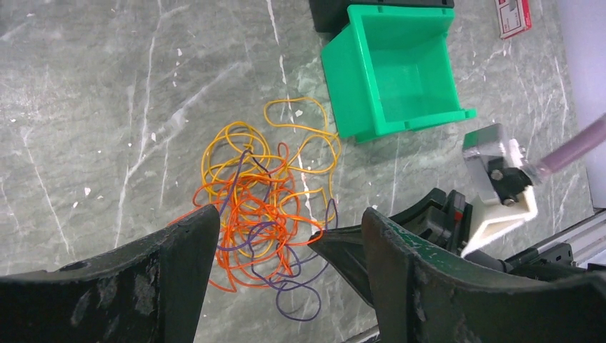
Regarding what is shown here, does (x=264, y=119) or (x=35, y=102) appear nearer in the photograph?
(x=35, y=102)

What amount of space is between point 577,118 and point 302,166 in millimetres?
603

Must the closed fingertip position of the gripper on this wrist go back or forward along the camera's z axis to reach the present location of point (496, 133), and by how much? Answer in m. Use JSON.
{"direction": "forward", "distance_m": 0.035}

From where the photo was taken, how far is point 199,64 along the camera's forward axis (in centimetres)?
29.0

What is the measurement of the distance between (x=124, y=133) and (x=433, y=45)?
14.15 inches

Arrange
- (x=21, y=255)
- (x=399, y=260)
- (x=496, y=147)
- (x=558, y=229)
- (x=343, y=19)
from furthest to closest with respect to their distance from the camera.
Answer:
(x=558, y=229), (x=343, y=19), (x=21, y=255), (x=496, y=147), (x=399, y=260)

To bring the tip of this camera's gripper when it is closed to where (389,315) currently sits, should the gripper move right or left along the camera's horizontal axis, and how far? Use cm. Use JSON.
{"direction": "right", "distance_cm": 3.5}

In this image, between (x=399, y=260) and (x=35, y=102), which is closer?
(x=399, y=260)

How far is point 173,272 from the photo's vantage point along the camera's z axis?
96 millimetres

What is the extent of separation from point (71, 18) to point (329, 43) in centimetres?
23.0

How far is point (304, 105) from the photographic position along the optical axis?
0.335 meters

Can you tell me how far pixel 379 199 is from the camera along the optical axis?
0.370 meters

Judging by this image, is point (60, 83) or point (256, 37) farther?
point (256, 37)

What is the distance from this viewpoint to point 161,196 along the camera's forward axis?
269mm

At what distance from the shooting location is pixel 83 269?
7.1 cm

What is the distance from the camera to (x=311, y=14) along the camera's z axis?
34.6 centimetres

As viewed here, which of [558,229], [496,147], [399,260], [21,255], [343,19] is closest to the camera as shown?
[399,260]

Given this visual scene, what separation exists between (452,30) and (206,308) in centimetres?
48.3

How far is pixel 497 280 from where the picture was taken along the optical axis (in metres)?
0.063

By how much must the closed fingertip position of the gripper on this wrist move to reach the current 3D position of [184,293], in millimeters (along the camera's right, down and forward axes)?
(-35, 24, -43)

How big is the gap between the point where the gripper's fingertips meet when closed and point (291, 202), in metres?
0.172

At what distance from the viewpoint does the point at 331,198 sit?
342mm

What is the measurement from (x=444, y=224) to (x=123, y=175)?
25.1 centimetres

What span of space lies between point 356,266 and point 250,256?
0.339ft

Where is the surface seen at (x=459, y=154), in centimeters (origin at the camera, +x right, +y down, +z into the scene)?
(22.4, -2.7, 43.6)

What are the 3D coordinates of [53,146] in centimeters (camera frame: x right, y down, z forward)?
(-19.5, -2.1, 23.8)

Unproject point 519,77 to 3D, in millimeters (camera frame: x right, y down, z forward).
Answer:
(366, -161, 513)
